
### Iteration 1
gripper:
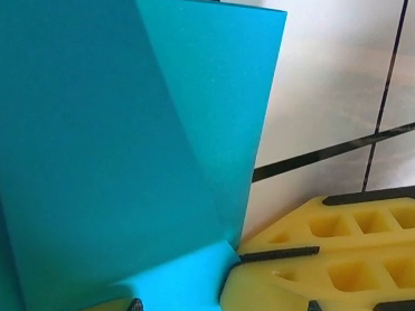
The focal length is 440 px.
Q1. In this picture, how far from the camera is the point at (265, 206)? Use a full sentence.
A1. In this image, the depth of the point at (265, 206) is roughly 126mm.


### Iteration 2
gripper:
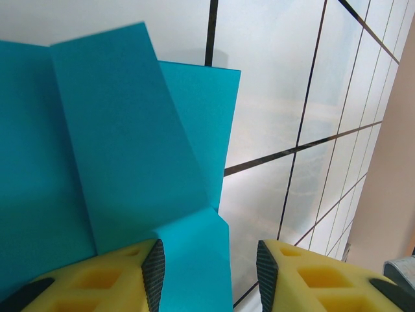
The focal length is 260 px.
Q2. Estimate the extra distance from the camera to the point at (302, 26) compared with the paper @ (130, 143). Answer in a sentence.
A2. The depth of the point at (302, 26) minus the depth of the paper @ (130, 143) comes out to 64mm.

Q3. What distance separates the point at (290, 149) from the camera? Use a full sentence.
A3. From where the picture was taken, the point at (290, 149) is about 171mm away.

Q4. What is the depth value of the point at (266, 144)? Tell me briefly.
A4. Measured from the camera, the point at (266, 144) is 142mm away.


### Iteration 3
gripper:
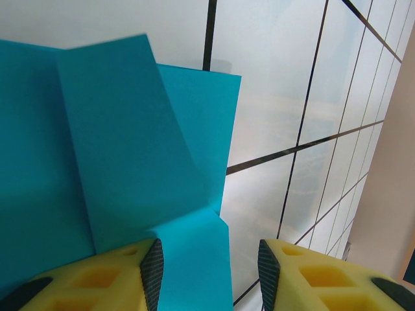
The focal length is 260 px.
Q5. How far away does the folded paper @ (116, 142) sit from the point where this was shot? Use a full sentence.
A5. From the viewpoint of this photo, the folded paper @ (116, 142) is 70mm away.

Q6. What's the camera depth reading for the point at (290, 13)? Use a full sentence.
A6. From where the picture was taken, the point at (290, 13) is about 124mm away.

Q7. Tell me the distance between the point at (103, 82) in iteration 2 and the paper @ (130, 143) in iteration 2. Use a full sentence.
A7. The paper @ (130, 143) in iteration 2 lies at a distance from the point at (103, 82) in iteration 2 of about 18mm.


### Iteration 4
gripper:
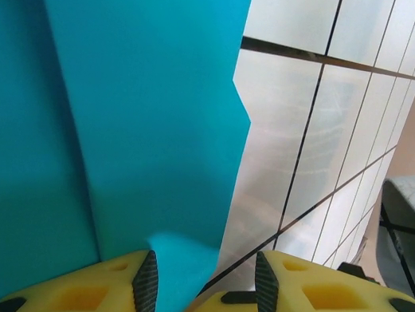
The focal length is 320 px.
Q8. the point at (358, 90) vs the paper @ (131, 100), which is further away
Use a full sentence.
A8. Of the point at (358, 90) and the paper @ (131, 100), the more remote from the camera is the point at (358, 90).

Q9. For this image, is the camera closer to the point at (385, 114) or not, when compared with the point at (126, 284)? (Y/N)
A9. N

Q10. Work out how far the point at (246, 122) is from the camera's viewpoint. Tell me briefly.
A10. The point at (246, 122) is at a depth of 112mm.

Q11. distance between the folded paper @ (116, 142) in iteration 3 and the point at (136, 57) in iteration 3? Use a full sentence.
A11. A string stretched from the folded paper @ (116, 142) in iteration 3 to the point at (136, 57) in iteration 3 would measure 24mm.

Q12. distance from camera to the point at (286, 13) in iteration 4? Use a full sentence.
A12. The distance between the lens and the point at (286, 13) in iteration 4 is 113mm.

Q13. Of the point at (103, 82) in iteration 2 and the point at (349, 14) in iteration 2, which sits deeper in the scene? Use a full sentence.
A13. From the camera's viewpoint, the farther of the point at (103, 82) in iteration 2 and the point at (349, 14) in iteration 2 is the point at (349, 14) in iteration 2.

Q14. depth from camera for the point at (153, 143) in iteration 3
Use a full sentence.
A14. The camera sees the point at (153, 143) in iteration 3 at a depth of 79mm.

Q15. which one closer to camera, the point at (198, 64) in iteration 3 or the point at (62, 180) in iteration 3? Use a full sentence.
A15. From the camera's viewpoint, the closer of the point at (198, 64) in iteration 3 and the point at (62, 180) in iteration 3 is the point at (62, 180) in iteration 3.

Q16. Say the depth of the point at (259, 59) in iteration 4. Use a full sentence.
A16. The point at (259, 59) in iteration 4 lies at roughly 110mm from the camera.

